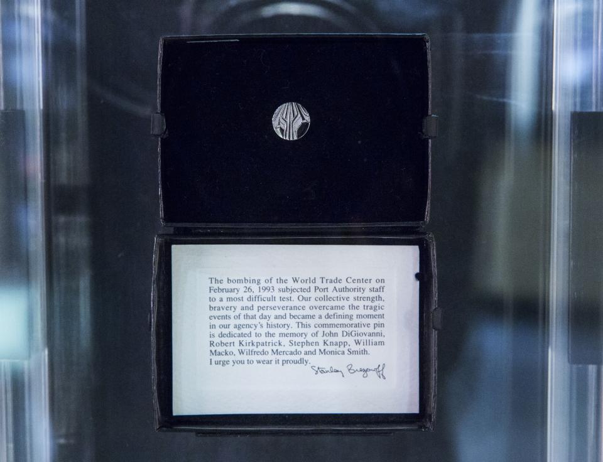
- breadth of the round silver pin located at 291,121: 14 mm.
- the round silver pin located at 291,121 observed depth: 241 mm.
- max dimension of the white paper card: 94 mm.
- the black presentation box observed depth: 243 mm.
